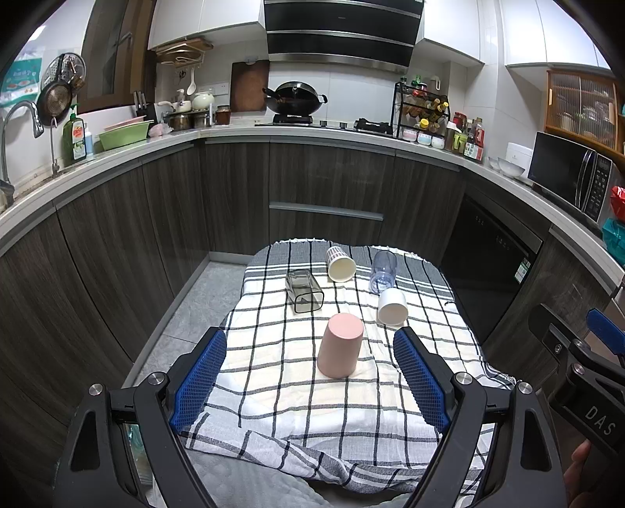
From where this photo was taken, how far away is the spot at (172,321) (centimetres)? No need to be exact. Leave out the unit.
104

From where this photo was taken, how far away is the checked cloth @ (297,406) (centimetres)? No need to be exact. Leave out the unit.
34

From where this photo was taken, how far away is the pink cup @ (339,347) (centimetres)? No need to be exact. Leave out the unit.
36

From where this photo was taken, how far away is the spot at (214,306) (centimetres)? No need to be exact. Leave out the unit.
118

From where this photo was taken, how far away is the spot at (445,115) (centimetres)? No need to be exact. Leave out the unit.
111

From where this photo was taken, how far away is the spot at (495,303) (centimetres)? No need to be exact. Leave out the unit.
72

